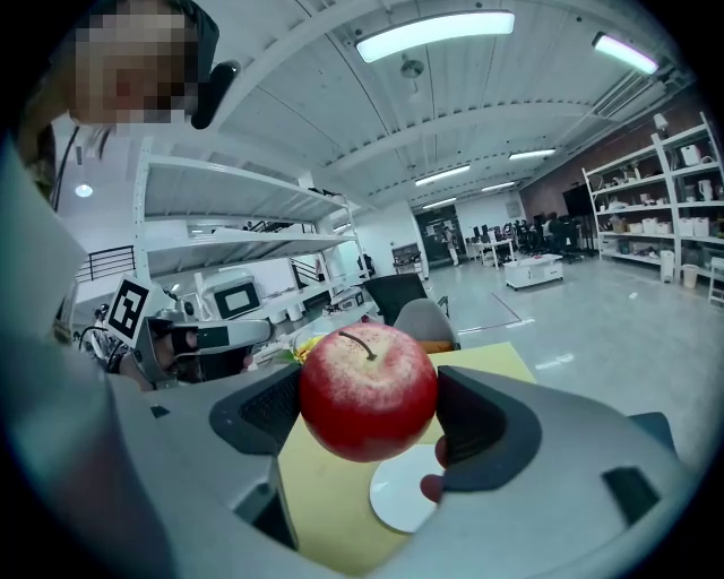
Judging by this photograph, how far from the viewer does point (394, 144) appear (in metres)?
2.203

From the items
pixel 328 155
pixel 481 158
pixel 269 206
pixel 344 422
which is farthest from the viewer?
pixel 481 158

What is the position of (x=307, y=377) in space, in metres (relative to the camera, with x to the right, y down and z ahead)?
(-0.029, 0.046, 0.075)

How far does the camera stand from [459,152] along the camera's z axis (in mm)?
2908

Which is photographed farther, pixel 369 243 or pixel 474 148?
pixel 369 243

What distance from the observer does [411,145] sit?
2.541 meters

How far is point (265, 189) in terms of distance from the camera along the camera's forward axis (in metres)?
1.092

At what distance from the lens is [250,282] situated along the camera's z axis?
2.895 feet

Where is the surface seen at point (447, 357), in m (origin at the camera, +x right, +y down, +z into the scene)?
(0.263, 0.239, 0.492)

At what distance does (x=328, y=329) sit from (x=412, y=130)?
298.4 centimetres

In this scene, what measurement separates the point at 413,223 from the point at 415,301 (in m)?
4.626

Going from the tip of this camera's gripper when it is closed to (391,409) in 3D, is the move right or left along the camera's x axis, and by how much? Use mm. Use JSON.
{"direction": "right", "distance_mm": 18}

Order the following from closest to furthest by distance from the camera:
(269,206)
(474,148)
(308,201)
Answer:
(269,206) → (308,201) → (474,148)

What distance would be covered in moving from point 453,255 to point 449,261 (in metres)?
0.258

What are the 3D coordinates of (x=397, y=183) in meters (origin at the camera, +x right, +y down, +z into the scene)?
(0.870, -2.717, 4.198)

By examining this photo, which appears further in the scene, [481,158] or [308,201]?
[481,158]

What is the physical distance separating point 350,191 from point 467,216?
3.792m

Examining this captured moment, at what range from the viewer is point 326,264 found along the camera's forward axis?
2.411m

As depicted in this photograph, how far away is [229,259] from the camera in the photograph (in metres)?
1.145

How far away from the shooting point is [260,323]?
0.547 ft

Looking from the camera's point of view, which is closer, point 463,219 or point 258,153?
point 258,153

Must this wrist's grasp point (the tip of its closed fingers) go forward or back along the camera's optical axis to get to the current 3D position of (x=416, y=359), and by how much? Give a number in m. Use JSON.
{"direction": "back", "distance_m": 0.027}

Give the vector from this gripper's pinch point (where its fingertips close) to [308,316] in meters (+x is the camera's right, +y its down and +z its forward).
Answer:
(-1.417, 0.751, 3.972)

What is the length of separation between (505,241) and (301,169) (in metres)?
4.632

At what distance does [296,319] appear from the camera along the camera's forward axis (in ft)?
13.071

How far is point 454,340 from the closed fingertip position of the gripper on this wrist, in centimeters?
84.5

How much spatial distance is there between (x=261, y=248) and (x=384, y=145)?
2.447 metres
